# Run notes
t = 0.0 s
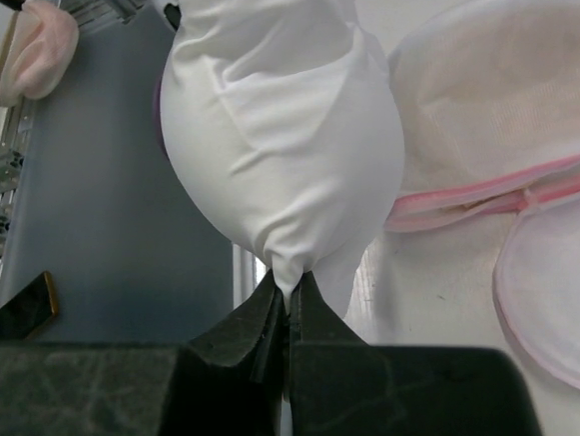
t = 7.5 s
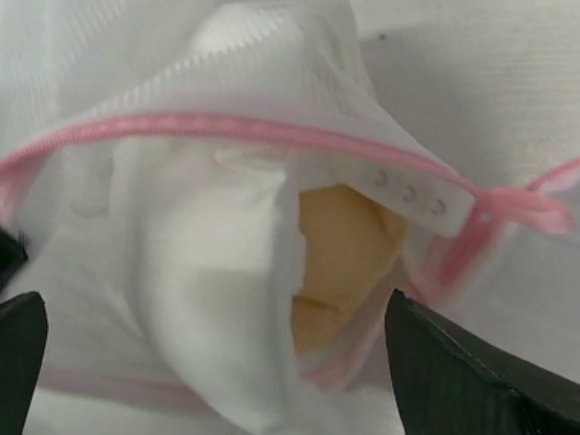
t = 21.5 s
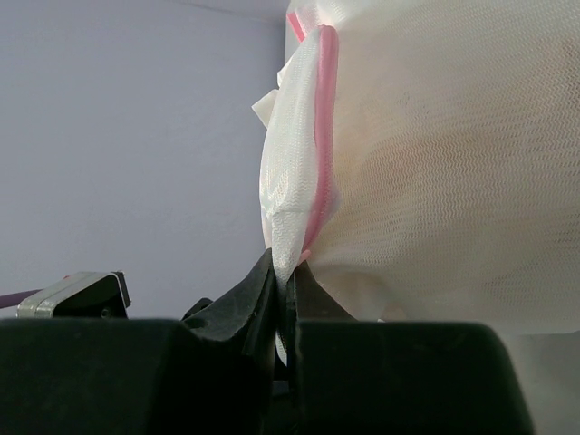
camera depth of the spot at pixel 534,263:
0.135 m.
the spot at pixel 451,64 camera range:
0.136 m.
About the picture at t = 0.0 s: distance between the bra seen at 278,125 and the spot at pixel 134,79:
0.606 m.
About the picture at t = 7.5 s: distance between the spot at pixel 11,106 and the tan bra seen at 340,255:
0.136 m.
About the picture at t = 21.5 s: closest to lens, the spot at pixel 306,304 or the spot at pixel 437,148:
The spot at pixel 306,304.
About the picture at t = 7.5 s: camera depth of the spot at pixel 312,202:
0.233 m.
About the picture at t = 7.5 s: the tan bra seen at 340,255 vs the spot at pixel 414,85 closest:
The tan bra seen at 340,255.
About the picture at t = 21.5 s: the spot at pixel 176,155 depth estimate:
0.784 m.
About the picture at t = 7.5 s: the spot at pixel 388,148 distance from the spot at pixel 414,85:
0.129 m.
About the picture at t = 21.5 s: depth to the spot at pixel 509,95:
0.126 m.
